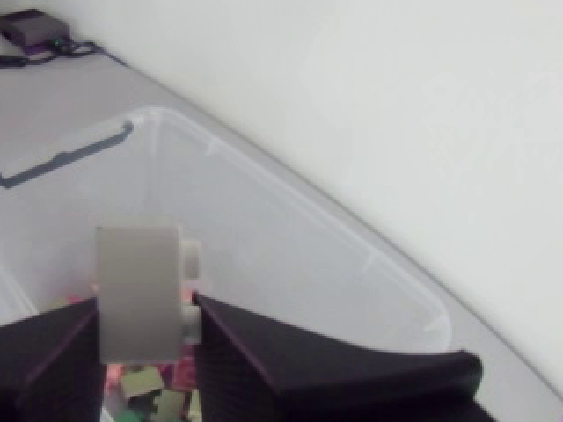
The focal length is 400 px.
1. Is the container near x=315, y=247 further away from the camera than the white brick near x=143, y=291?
Yes.
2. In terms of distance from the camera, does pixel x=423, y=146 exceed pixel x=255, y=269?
Yes.
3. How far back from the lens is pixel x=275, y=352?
0.064 m.
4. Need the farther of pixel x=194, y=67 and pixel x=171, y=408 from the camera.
Pixel x=194, y=67.
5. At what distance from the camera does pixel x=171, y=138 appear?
0.308 m.
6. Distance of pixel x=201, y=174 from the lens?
0.304 m.
